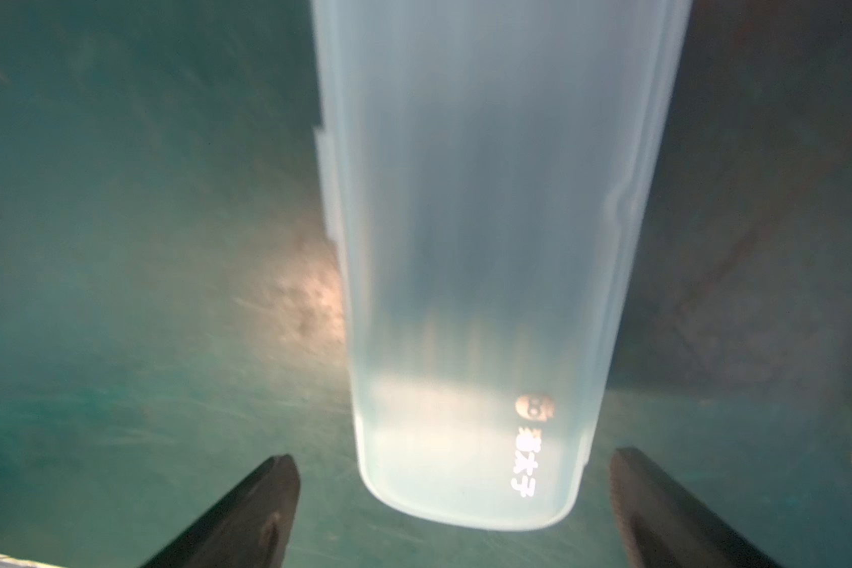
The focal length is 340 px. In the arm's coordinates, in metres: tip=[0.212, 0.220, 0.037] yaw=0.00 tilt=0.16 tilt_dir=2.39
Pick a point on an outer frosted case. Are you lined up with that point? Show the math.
Outer frosted case: pixel (489, 135)
Where the gripper would land: (455, 431)
Error right in the image ≈ 0.007 m
Error up in the image ≈ 0.084 m
Image right, in the arm's axes = (cos(yaw), sin(yaw)) = (cos(0.00), sin(0.00)) = (1.000, 0.000)
Image up, in the arm's axes = (-sin(yaw), cos(yaw)) = (0.000, 1.000)
Move = error right × image right + error up × image up = 0.007 × (1.000, 0.000) + 0.084 × (0.000, 1.000) = (0.007, 0.084) m
Target = tip + move = (0.212, 0.220) + (0.007, 0.084) = (0.219, 0.304) m
Length of the move = √(0.007² + 0.084²) = 0.084 m
Lined up (within 0.02 m)? 0.084 ≥ 0.02, so no
